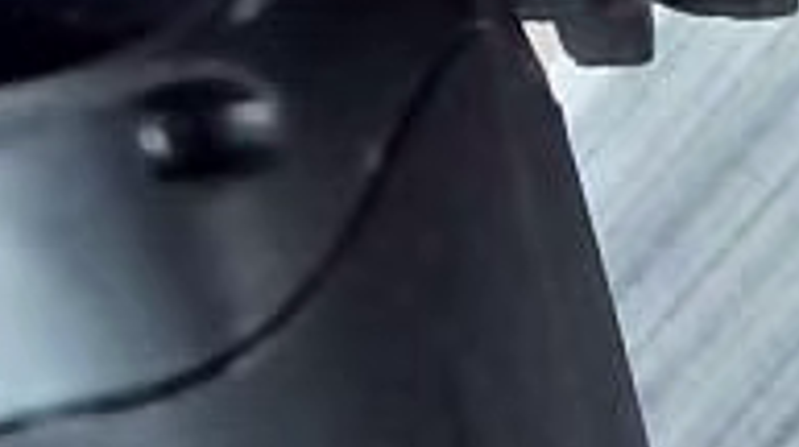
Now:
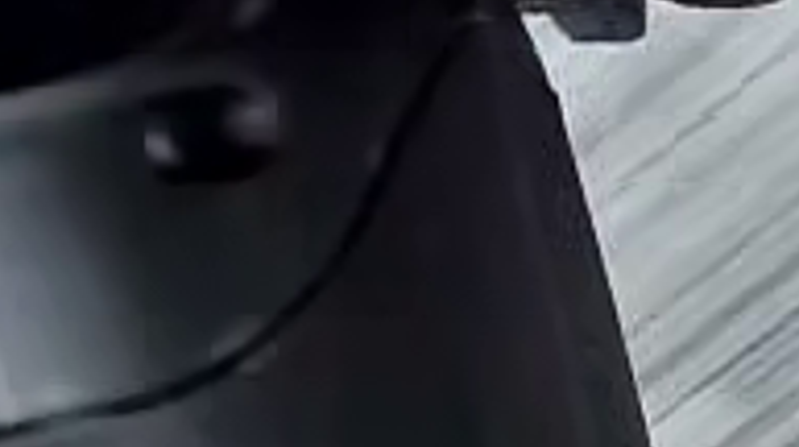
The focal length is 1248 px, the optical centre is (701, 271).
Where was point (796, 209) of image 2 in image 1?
out of view
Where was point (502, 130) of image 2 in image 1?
on the gripper
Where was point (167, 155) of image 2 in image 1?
on the gripper
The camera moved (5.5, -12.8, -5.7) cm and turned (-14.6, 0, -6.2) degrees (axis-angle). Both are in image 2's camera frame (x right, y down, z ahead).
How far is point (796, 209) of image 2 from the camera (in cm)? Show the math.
Match in image 1: out of view, so can't triangulate
Estimated depth ≈ 67.4 cm
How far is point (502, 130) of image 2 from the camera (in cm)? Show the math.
Match in image 1: it moves with the camera, so can't triangulate
Estimated depth ≈ 5.6 cm
